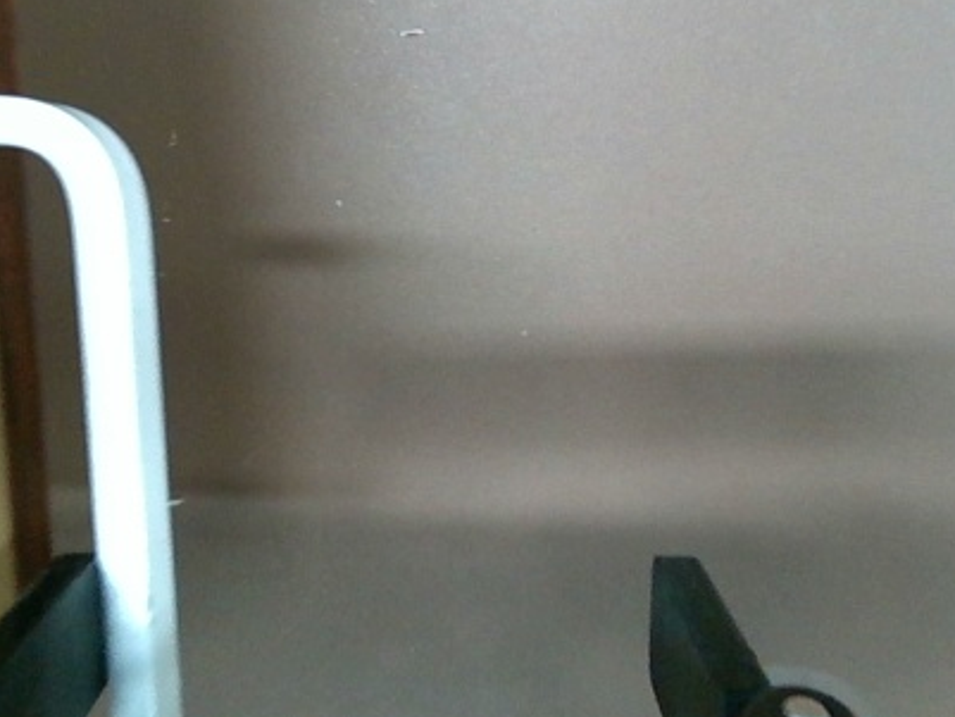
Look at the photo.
Question: How much up-down offset separates the white handle @ 125,363 from the TCP's approach line in the tool frame?
Answer: 0.043 metres up

Question: To grab the white handle @ 125,363, do I steer left or right?
Answer: Left

